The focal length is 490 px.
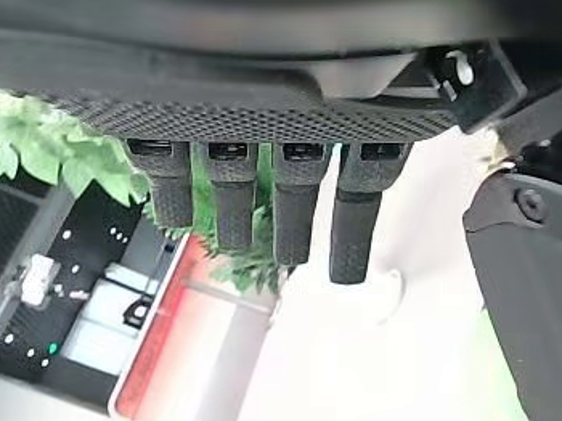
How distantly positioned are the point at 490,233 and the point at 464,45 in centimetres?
3.0

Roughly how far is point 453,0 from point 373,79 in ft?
0.050

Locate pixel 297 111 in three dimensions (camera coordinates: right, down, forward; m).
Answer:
(0.002, -0.015, 0.081)

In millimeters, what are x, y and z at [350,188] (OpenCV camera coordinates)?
(20, -6, 145)

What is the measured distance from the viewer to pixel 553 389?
88 mm

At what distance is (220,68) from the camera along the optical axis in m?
0.064

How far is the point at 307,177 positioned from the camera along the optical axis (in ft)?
0.470

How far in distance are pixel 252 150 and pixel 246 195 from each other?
0.030 meters

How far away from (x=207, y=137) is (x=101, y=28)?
0.038m

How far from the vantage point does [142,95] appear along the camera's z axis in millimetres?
70

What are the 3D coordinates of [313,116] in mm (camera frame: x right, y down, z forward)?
(5, -15, 83)

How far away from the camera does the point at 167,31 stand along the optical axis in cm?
5.8

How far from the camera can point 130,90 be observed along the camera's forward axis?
6.7 cm

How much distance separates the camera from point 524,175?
0.072 m

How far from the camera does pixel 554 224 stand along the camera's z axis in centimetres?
7.0

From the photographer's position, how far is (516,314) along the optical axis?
0.282ft
